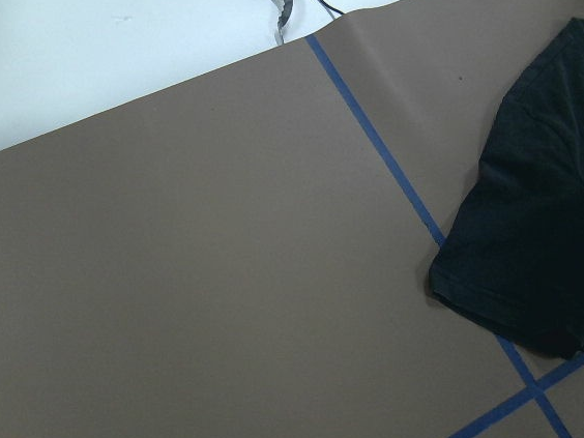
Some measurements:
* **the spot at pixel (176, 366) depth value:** 0.388 meters.
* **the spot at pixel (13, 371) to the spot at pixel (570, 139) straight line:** 0.544 meters.
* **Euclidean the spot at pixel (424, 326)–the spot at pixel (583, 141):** 0.257 meters.
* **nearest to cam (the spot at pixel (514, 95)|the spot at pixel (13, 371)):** The spot at pixel (13, 371).
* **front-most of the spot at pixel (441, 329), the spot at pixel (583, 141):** The spot at pixel (441, 329).
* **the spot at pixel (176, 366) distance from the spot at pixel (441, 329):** 0.224 meters.
